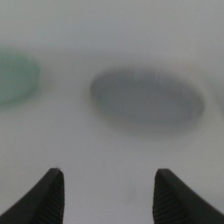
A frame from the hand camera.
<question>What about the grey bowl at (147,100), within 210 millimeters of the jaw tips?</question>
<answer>no</answer>
